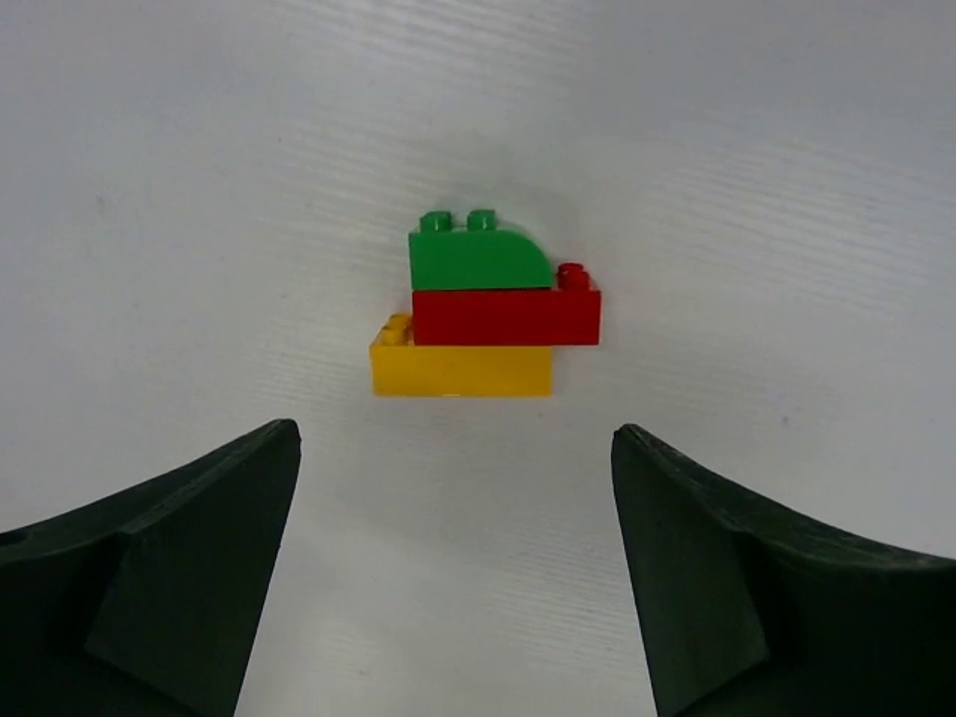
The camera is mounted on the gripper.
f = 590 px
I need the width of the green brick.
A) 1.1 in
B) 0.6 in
A)
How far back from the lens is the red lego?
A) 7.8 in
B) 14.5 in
A)
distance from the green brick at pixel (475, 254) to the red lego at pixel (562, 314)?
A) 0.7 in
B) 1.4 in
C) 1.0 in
B)
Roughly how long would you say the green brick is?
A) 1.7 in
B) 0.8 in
A)
